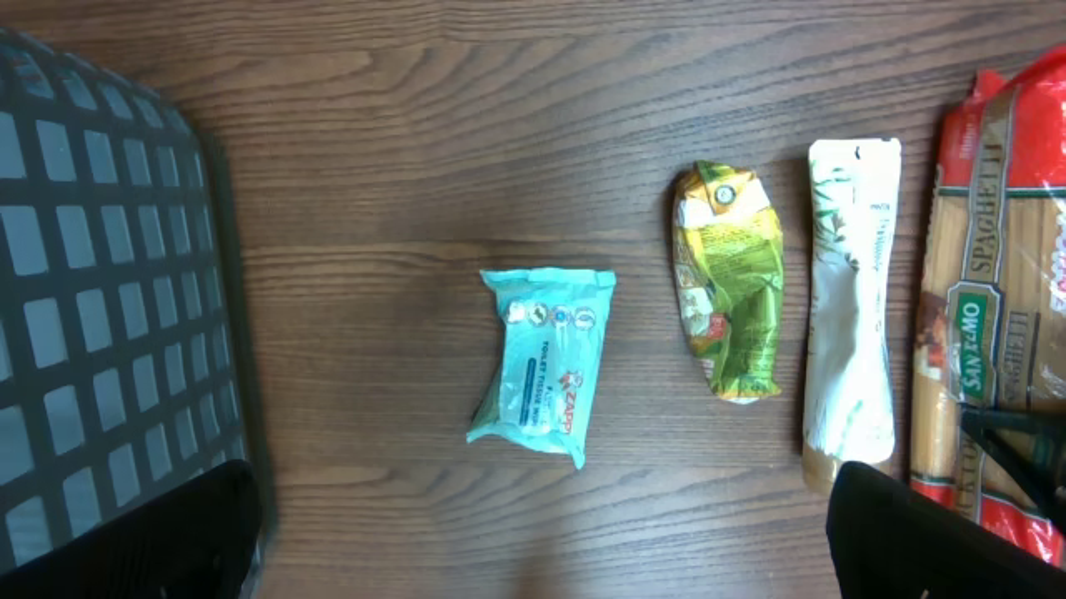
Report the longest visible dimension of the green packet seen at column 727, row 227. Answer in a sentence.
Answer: My estimate is 12.9 cm.
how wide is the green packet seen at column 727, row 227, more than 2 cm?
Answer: yes
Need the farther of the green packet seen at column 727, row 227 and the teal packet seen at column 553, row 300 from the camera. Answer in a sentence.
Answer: The farther one is the teal packet.
